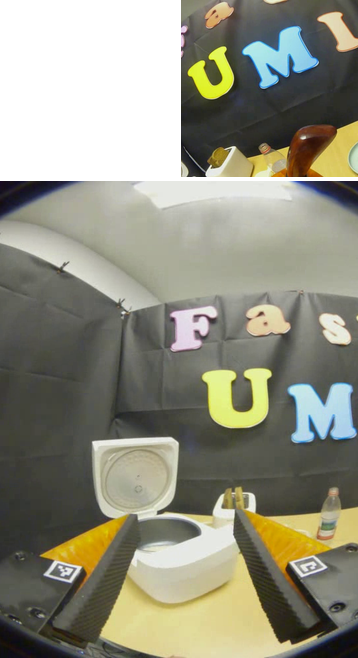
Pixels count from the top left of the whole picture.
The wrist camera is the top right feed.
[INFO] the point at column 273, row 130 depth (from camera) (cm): 78.0
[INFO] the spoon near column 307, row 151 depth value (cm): 7.3
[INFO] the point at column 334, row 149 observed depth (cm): 43.3
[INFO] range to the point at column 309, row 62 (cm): 67.9
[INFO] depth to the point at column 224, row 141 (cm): 86.2
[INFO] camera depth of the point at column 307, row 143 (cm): 7.1
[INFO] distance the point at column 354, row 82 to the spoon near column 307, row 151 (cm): 70.5
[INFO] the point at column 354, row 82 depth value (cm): 62.3
